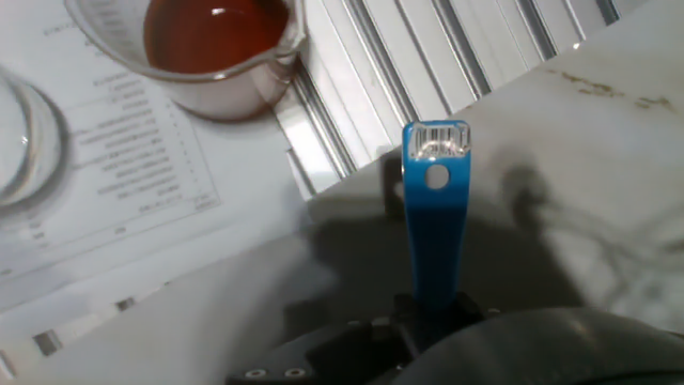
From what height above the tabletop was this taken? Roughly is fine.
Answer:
265 millimetres
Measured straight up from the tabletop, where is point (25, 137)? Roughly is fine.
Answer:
32 millimetres
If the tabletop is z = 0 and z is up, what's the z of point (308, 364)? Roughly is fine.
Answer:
153 millimetres
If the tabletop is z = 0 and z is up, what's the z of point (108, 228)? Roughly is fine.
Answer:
0 millimetres
